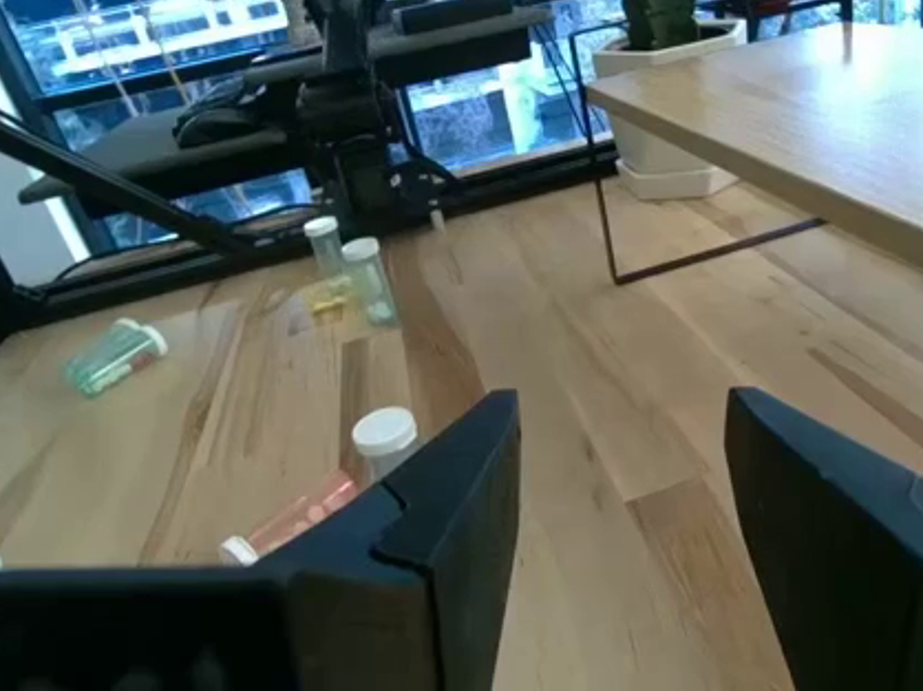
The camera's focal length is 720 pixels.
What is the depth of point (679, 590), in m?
0.28
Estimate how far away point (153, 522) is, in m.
0.38
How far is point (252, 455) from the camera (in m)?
0.41
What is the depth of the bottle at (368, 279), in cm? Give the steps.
True size ≈ 6.7 cm
Endpoints: (358, 239), (380, 324)
Apparent size = √((380 - 358)² + (324 - 239)²) = 88 px
Distance = focal length · true size / apparent size = 720 · 6.7 / 88 = 54.8 cm
